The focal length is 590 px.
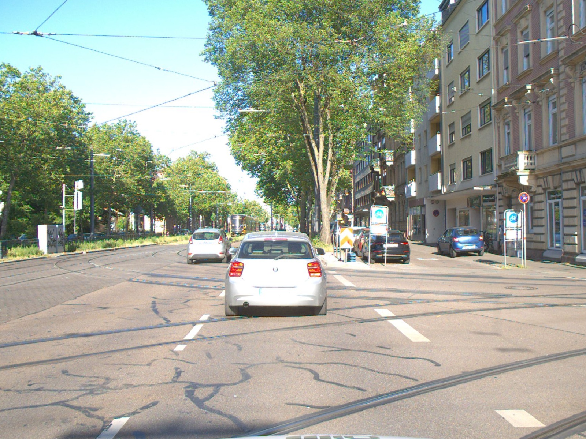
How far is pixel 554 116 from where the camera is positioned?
86.0ft

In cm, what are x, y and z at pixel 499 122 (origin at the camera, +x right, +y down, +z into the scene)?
(1123, -503, 3197)

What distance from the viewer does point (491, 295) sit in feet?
42.6

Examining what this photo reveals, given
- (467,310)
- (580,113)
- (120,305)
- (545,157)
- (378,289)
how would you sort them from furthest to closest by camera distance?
(545,157), (580,113), (378,289), (120,305), (467,310)

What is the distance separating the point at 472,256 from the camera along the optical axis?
3113cm

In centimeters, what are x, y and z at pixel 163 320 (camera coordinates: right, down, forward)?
(-215, 159, 983)

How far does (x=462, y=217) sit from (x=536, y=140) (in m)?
13.5

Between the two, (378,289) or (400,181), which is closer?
(378,289)

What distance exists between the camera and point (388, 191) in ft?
212

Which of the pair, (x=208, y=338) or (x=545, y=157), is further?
(x=545, y=157)

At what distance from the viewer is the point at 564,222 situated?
80.0ft

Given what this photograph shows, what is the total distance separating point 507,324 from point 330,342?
3.05 m

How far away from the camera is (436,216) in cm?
5060

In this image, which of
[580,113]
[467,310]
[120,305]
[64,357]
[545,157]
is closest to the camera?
[64,357]

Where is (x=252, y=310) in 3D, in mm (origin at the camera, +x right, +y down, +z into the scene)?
(-668, 1425, 9727)

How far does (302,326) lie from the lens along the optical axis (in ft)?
29.7

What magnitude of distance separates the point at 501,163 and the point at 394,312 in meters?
23.8

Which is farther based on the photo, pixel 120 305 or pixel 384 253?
pixel 384 253

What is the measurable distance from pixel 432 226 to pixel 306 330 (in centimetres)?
4334

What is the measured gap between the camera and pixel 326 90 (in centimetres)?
3604

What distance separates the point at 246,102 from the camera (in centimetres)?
3665

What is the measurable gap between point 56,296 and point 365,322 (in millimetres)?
7401

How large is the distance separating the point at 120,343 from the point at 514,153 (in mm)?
24139
